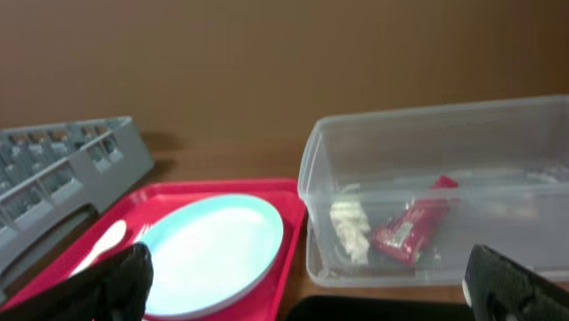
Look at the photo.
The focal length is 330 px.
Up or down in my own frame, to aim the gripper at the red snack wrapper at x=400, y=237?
down

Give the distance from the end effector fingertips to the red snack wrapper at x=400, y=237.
22.0cm

